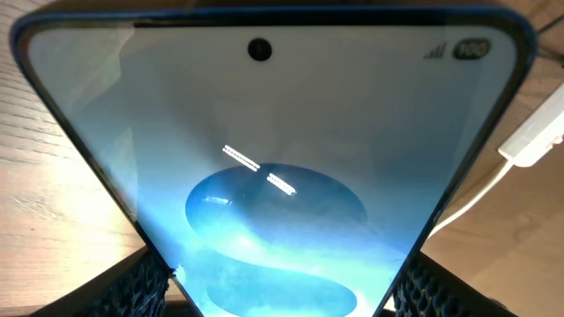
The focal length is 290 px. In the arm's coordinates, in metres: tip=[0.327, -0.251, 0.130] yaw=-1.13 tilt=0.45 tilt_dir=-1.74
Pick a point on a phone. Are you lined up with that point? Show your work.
Phone: pixel (278, 127)
Where the gripper would land: (281, 260)
Gap right in the image ~ -0.001 m
Gap up in the image ~ 0.055 m
Image right, in the arm's axes = (cos(yaw), sin(yaw)) = (cos(-1.13), sin(-1.13)) = (0.427, -0.904)
Image up, in the arm's axes = (-sin(yaw), cos(yaw)) = (0.904, 0.427)
Move = gap right * image right + gap up * image up = -0.001 * (0.427, -0.904) + 0.055 * (0.904, 0.427) = (0.049, 0.024) m
Target = tip + move = (0.327, -0.251) + (0.049, 0.024) = (0.376, -0.227) m
Length of the move = sqrt(0.049**2 + 0.024**2) = 0.055 m
Lined up (within 0.02 m)? 0.055 >= 0.02, so no
